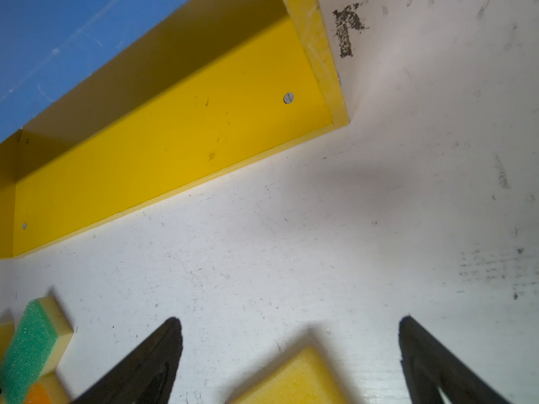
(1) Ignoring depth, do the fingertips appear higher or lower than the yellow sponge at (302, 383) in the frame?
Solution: The fingertips are higher in the frame.
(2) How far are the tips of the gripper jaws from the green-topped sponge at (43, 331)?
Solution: The green-topped sponge at (43, 331) is 35.5 centimetres away.
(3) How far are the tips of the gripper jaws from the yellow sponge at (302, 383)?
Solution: The yellow sponge at (302, 383) is 8.8 centimetres away.
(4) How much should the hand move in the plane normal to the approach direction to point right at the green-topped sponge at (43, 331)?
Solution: It's 29.2 centimetres left and 16.7 centimetres down in the gripper's frame.
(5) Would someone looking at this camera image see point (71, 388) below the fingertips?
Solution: Yes.
